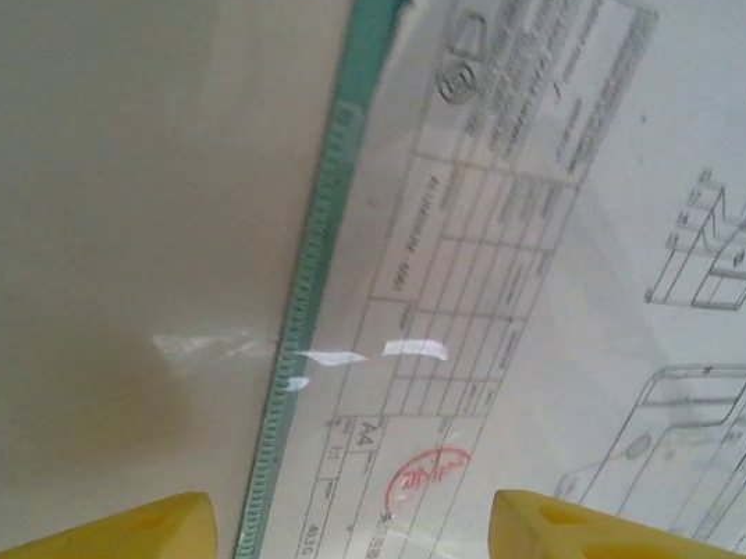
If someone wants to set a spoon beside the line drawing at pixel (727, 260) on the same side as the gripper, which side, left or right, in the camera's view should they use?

Left

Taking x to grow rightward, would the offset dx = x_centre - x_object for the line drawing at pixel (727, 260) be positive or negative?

Negative

